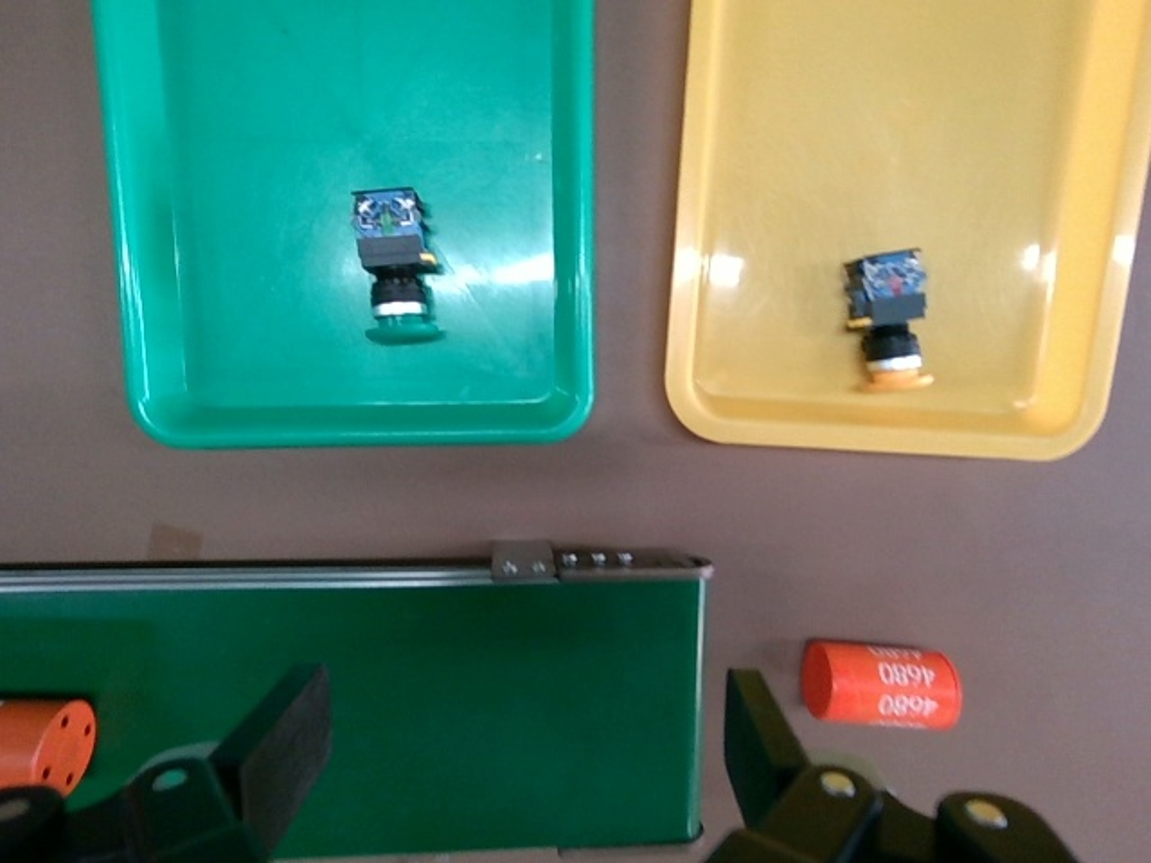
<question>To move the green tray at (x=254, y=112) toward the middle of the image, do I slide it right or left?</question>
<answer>right</answer>
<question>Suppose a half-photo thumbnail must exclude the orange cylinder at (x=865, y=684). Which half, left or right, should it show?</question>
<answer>left</answer>
